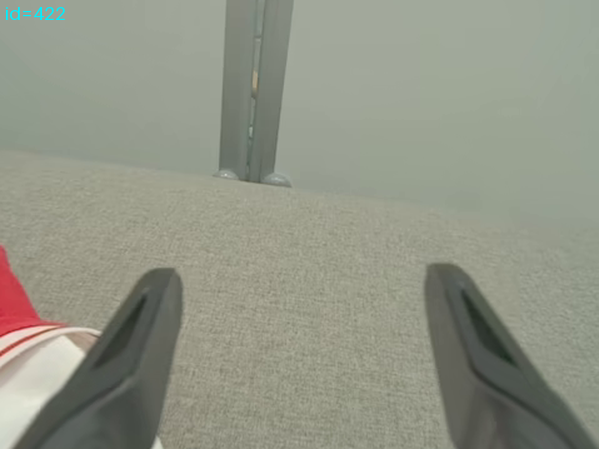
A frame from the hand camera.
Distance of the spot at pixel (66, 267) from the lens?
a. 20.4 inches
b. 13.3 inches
b. 13.3 inches
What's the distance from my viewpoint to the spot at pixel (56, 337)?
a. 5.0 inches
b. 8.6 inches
b. 8.6 inches
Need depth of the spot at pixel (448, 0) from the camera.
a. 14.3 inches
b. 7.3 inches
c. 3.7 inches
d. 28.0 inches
d. 28.0 inches
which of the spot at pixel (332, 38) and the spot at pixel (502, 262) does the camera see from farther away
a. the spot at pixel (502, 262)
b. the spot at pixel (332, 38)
b. the spot at pixel (332, 38)
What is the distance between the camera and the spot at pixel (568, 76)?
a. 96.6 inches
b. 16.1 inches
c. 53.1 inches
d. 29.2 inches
d. 29.2 inches
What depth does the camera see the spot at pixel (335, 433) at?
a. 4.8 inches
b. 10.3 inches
b. 10.3 inches
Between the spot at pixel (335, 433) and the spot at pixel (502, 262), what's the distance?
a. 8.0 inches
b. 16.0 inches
a. 8.0 inches
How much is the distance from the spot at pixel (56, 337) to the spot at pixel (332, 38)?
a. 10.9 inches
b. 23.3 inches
b. 23.3 inches
